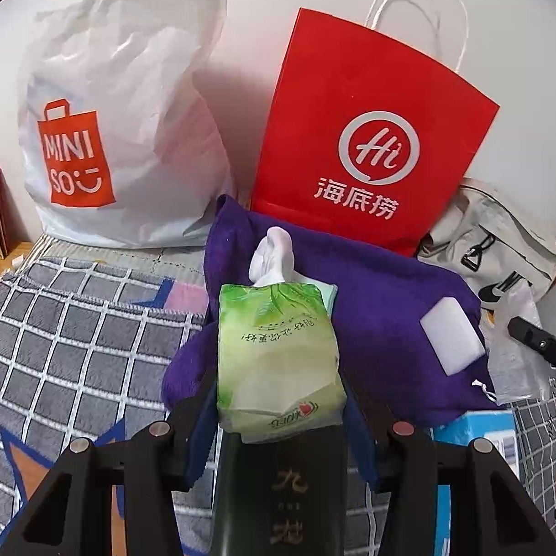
The horizontal direction the white MINISO plastic bag at (116,124) must move in the image to reach the white tissue is right.
In this photo, the way the white MINISO plastic bag at (116,124) must go, left or right, to reach the blue box at (486,430) is right.
the blue box at (486,430) is the destination; in depth from the camera, the purple towel at (381,302) goes closer
The side of the image the dark box at (280,503) must move toward to reach the white sponge block at (452,336) is the right.
Vertical direction of the dark box at (280,503) from the purple towel at (381,302) in the frame: down
toward the white sponge block at (452,336), the camera-relative depth direction for the dark box at (280,503): farther
Compared with the white sponge block at (452,336), the green tissue pack is, in distance from the camera, closer.
